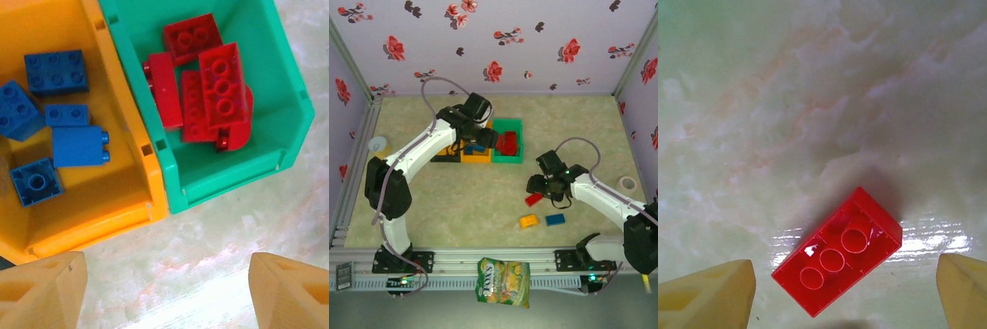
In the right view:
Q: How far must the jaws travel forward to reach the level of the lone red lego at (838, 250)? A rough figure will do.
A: Roughly 3 cm.
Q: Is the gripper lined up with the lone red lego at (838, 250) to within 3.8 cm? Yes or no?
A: Yes
